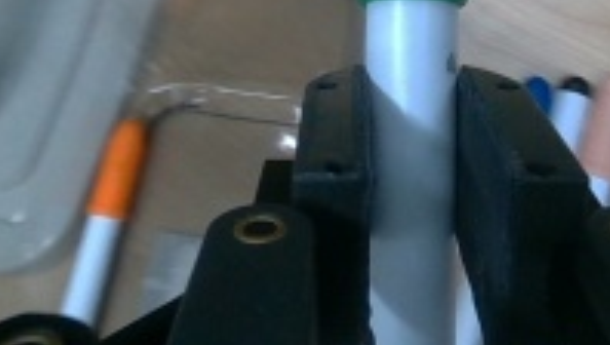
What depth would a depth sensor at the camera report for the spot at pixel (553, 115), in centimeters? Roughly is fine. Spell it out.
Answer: twenty-eight centimetres
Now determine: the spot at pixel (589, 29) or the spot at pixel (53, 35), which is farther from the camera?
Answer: the spot at pixel (53, 35)
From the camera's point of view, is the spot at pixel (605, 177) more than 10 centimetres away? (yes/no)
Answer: yes
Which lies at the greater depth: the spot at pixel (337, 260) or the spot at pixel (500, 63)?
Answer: the spot at pixel (500, 63)
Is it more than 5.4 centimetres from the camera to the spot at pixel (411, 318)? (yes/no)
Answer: yes
